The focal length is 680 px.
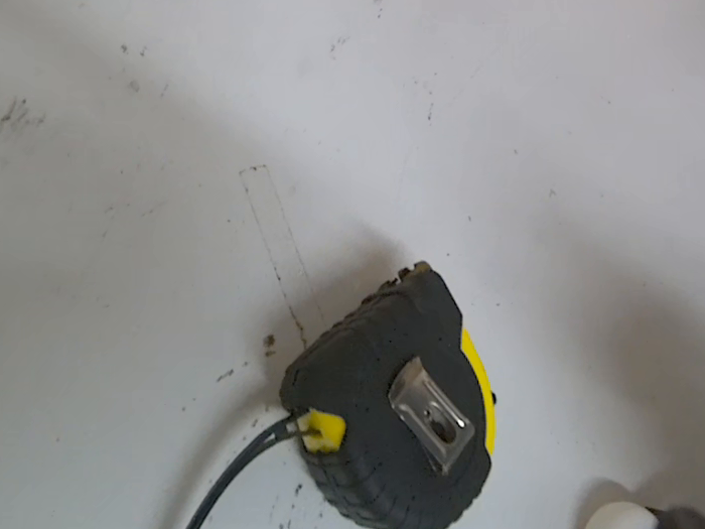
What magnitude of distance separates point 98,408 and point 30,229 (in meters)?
0.05

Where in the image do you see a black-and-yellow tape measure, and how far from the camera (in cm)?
(389, 397), 22.3 cm

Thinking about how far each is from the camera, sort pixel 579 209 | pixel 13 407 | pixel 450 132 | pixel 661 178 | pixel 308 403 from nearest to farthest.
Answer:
pixel 13 407 < pixel 308 403 < pixel 450 132 < pixel 579 209 < pixel 661 178

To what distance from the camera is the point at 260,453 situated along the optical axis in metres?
0.21

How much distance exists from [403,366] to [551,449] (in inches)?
4.46

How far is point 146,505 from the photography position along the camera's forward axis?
0.680 ft

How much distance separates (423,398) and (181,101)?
0.13 metres

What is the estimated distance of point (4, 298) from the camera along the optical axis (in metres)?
0.19

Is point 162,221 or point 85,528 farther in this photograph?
point 162,221

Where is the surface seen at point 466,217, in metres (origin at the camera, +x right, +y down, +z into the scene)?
(0.051, -0.022, 0.307)

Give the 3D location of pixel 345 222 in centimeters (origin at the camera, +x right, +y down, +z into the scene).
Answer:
(-0.3, -1.7, 26.8)

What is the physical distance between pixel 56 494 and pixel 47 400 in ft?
0.08

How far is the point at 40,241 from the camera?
7.94 inches

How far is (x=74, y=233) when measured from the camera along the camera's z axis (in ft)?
0.68

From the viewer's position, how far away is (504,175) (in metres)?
0.33

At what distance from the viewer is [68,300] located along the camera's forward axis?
0.20 meters

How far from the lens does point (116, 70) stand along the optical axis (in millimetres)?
224

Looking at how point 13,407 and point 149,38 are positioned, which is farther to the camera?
point 149,38
